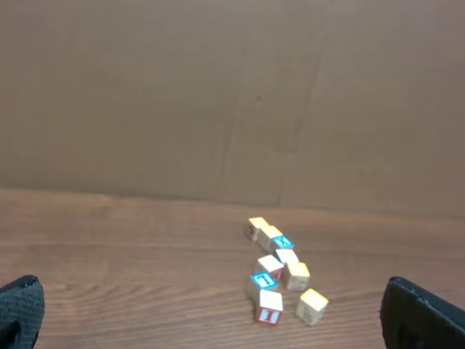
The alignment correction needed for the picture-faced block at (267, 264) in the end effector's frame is 0.093 m to the right and 0.267 m down.
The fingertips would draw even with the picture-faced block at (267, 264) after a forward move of 0.321 m.
